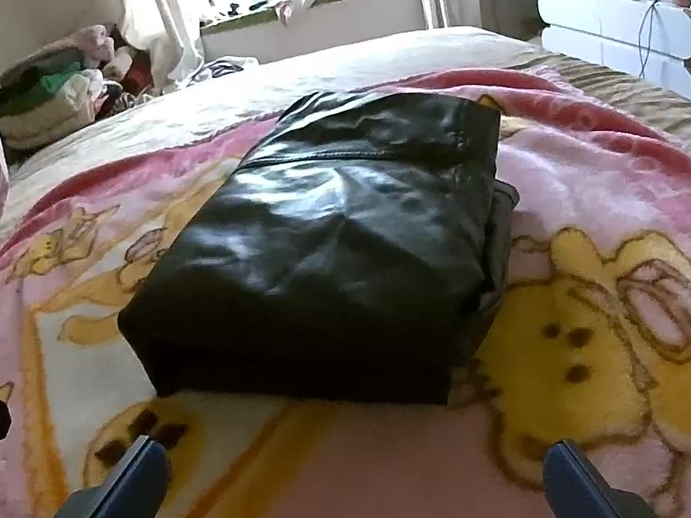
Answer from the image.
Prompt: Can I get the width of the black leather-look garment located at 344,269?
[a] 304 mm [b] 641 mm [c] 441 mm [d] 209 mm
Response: [d]

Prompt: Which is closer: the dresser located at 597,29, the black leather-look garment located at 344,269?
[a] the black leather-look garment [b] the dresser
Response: [a]

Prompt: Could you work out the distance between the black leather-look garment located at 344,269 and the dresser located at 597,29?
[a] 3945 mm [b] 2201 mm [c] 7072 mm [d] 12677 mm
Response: [b]

